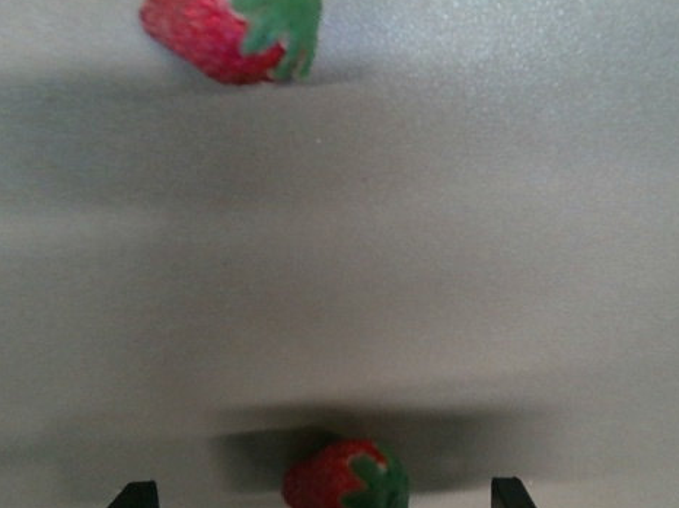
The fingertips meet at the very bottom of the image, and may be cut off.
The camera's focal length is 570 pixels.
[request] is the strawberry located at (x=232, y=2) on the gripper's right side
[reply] No
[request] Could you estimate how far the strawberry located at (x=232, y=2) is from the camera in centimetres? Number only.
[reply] 10.3
